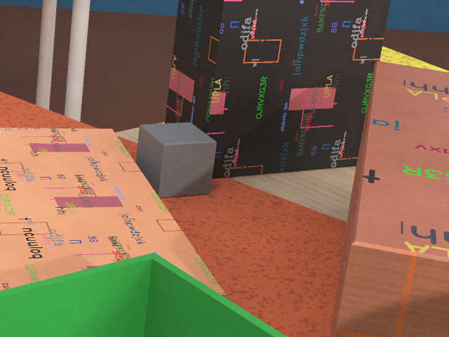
<question>The spot at [109, 126] — depth in cm? No need to be exact.</question>
<answer>Roughly 252 centimetres from the viewpoint.</answer>
<question>The spot at [196, 3] — depth in cm? No need to be exact.</question>
<answer>Roughly 46 centimetres from the viewpoint.</answer>
<question>The spot at [143, 322] — depth in cm? No need to be exact.</question>
<answer>Roughly 30 centimetres from the viewpoint.</answer>
<question>The spot at [137, 288] — depth in cm? No need to be exact.</question>
<answer>Roughly 30 centimetres from the viewpoint.</answer>
<question>The block near [176, 159] — depth in cm? No need to be exact.</question>
<answer>Roughly 44 centimetres from the viewpoint.</answer>
<question>The spot at [240, 222] — depth in cm? No need to be exact.</question>
<answer>Roughly 43 centimetres from the viewpoint.</answer>
<question>Which is farther away in this picture, the spot at [44, 15] or the spot at [336, 57]?</question>
<answer>I'd go with the spot at [44, 15].</answer>
<question>Now find how far the spot at [240, 222] is from the spot at [109, 126]. [cm] No need to be exact.</question>
<answer>It comes to 212 centimetres.</answer>
